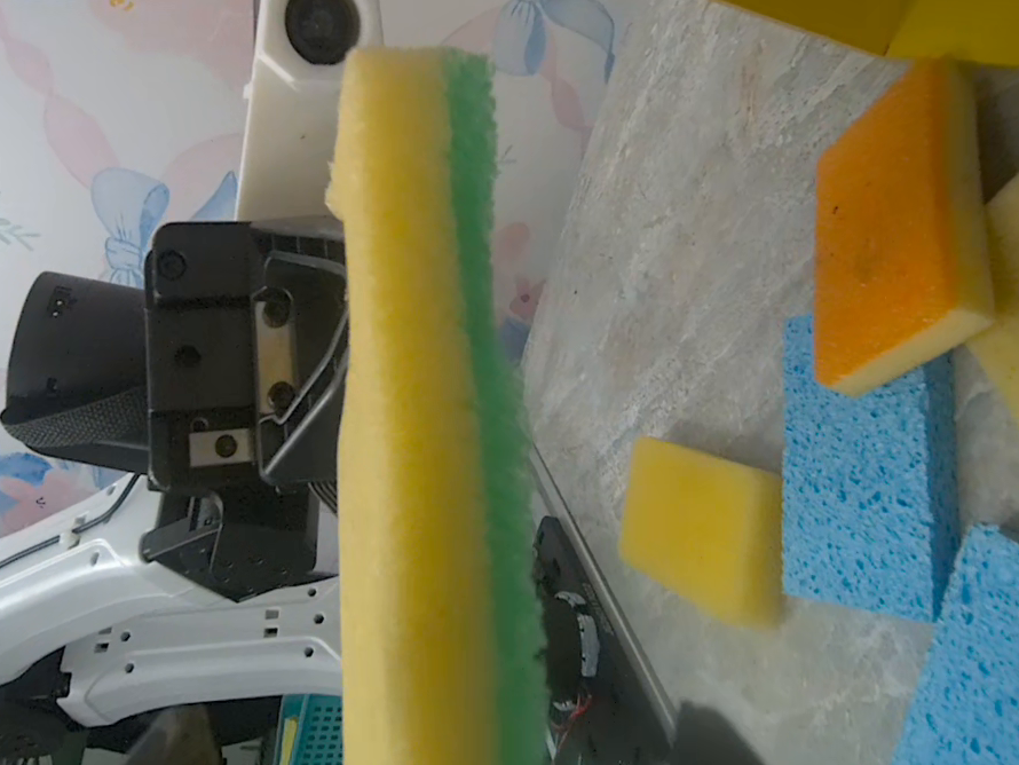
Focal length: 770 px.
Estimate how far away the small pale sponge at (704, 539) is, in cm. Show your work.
Actual span ≈ 6.9 cm
Opposite edges: (690, 599), (724, 461)
Span in pixels = √((724 - 690)² + (599 - 461)²) = 142 px
Distance = focal length × actual span / span in pixels = 770 × 6.9 / 142 = 37.4 cm
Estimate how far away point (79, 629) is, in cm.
40.2
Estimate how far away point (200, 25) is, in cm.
61.2
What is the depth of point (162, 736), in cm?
8.7
